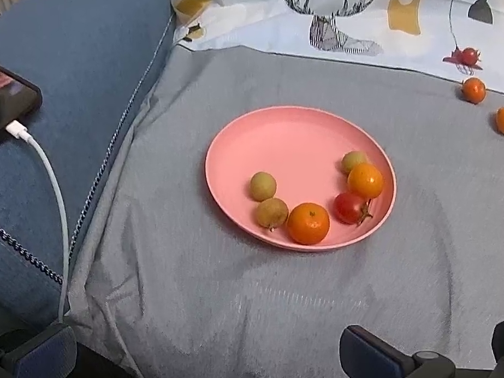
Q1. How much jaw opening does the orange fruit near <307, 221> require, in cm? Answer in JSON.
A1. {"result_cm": 4.0}

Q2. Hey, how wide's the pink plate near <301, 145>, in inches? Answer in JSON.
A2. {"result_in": 7.9}

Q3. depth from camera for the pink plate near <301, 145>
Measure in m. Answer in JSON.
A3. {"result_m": 0.452}

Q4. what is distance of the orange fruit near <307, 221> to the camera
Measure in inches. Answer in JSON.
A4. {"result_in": 14.2}

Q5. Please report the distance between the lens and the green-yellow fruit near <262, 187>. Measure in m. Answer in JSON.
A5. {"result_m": 0.401}

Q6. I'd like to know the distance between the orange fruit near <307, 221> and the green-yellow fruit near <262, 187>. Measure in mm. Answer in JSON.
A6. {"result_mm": 64}

